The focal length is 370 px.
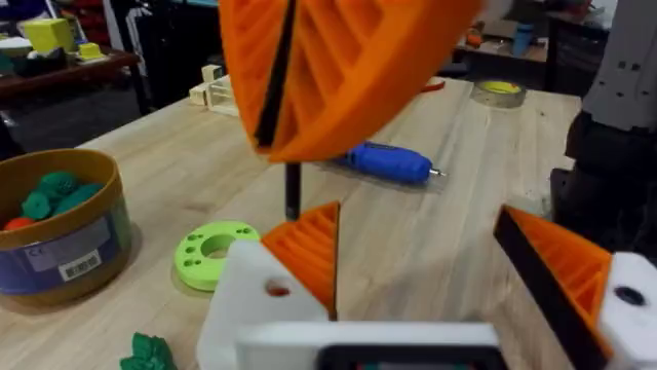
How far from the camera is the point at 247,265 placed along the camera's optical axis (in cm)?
13.2

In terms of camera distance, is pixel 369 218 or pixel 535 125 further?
pixel 535 125

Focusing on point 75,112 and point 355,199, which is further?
point 75,112

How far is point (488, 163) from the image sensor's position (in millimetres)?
579

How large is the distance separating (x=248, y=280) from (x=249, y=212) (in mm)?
344

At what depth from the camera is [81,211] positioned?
0.31 m

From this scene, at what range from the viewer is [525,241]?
0.12 metres

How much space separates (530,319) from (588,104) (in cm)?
22.4

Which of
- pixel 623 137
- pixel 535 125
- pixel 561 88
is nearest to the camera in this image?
pixel 623 137

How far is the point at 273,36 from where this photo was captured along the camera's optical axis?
0.405 ft

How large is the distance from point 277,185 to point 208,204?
0.10 meters

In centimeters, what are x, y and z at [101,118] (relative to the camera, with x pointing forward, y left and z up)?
(284.0, 170.7, 53.3)

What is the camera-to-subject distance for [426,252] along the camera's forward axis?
1.352ft

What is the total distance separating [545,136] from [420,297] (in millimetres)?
470

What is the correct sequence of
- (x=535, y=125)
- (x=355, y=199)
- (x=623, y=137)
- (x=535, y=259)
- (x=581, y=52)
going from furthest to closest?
(x=581, y=52), (x=535, y=125), (x=355, y=199), (x=623, y=137), (x=535, y=259)

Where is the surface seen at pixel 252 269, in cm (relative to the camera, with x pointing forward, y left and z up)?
(13.3, 2.6, -2.9)

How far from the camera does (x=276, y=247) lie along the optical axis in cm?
14.2

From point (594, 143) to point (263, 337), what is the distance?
0.42 meters

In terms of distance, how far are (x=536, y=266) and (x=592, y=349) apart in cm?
3.1

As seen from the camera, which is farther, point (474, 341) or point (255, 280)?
point (255, 280)

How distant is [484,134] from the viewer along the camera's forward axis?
0.67 metres

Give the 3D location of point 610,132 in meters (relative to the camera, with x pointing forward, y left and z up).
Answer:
(0.372, -0.283, 0.057)

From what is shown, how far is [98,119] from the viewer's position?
2.82 meters
